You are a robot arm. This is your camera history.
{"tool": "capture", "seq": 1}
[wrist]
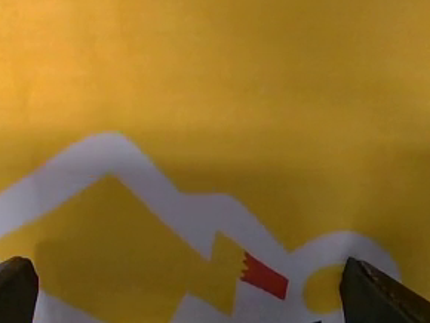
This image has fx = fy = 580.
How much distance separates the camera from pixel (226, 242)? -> 14.3 cm
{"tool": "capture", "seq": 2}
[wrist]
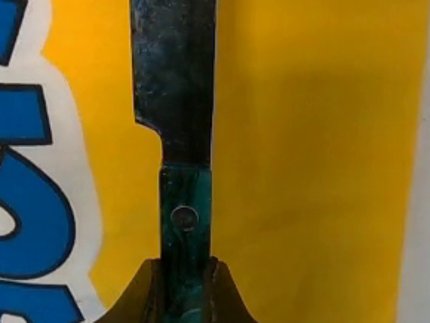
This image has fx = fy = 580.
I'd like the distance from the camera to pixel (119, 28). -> 14.4 cm
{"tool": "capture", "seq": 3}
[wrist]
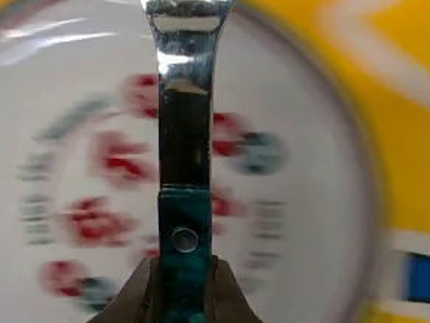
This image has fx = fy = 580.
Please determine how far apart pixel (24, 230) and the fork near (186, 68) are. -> 16.7 cm
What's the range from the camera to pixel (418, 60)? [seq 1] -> 12.6 cm
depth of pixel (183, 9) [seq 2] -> 11.6 cm
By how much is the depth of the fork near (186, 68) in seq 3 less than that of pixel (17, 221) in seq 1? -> 2.3 cm
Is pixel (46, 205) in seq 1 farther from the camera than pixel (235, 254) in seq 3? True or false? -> False
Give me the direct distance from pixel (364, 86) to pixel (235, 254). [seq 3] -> 8.7 cm
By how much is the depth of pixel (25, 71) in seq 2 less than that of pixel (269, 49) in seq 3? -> 6.9 cm
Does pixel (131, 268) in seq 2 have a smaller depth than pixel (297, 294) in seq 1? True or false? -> False
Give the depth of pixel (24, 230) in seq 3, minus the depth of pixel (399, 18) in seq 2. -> 12.5 cm
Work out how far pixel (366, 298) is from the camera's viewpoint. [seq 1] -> 12.7 cm
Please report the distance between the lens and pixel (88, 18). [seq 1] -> 12.8 cm
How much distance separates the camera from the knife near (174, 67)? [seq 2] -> 12.0 cm
